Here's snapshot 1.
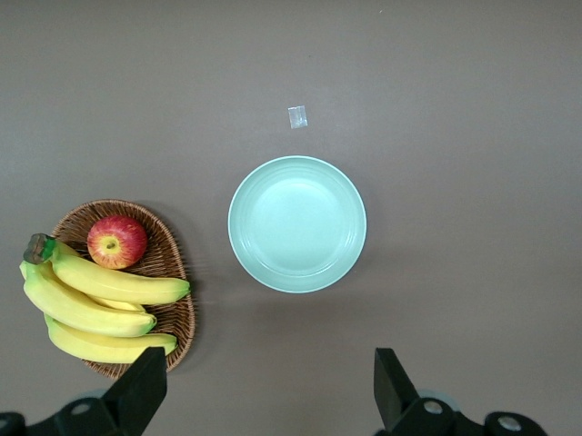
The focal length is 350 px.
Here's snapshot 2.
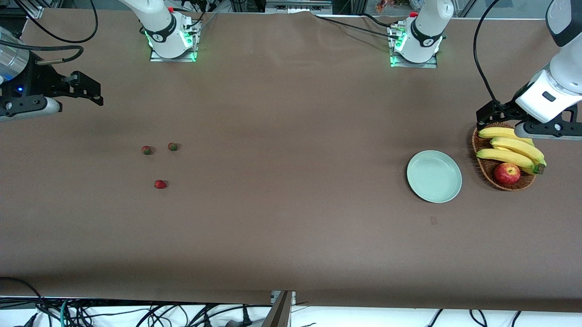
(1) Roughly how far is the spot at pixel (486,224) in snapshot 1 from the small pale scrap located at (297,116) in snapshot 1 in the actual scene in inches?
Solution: 12.4in
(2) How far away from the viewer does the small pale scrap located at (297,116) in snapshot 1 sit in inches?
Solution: 19.9in
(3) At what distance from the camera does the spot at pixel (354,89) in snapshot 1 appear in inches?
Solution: 19.5in
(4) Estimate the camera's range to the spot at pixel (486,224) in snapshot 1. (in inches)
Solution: 20.1in
